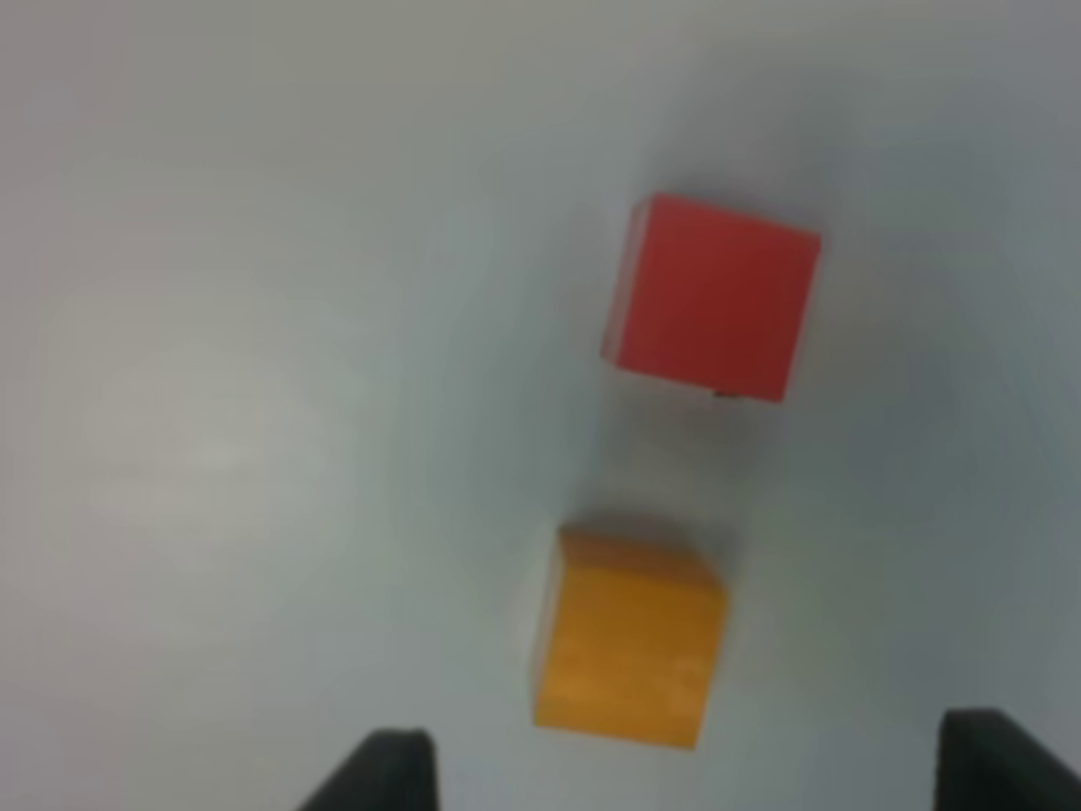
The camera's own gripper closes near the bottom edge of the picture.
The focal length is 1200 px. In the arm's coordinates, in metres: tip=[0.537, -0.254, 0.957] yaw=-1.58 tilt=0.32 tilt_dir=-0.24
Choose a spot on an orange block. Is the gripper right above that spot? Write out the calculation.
Orange block: pixel (634, 622)
Where the gripper would land: (563, 528)
Error right in the picture ~ 0.016 m
Error up in the picture ~ -0.019 m
Picture right, in the arm's axes = (cos(yaw), sin(yaw)) = (cos(-1.58), sin(-1.58)) = (-0.009, -1.000)
Picture up, in the arm's axes = (-sin(yaw), cos(yaw)) = (1.000, -0.009)
Move = error right * picture right + error up * picture up = 0.016 * (-0.009, -1.000) + (-0.019) * (1.000, -0.009) = (-0.019, -0.016) m
Goal = tip + move = (0.537, -0.254) + (-0.019, -0.016) = (0.518, -0.270) m
Distance to move = sqrt((-0.019)**2 + (-0.016)**2) = 0.025 m
Lined up (within 0.02 m)? 0.025 >= 0.02, so no
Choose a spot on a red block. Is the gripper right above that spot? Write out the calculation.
Red block: pixel (713, 281)
Where the gripper would land: (563, 528)
Error right in the picture ~ 0.033 m
Error up in the picture ~ 0.062 m
Picture right, in the arm's axes = (cos(yaw), sin(yaw)) = (cos(-1.58), sin(-1.58)) = (-0.009, -1.000)
Picture up, in the arm's axes = (-sin(yaw), cos(yaw)) = (1.000, -0.009)
Move = error right * picture right + error up * picture up = 0.033 * (-0.009, -1.000) + 0.062 * (1.000, -0.009) = (0.062, -0.034) m
Goal = tip + move = (0.537, -0.254) + (0.062, -0.034) = (0.599, -0.288) m
Distance to move = sqrt(0.062**2 + (-0.034)**2) = 0.071 m
Lined up (within 0.02 m)? 0.071 >= 0.02, so no
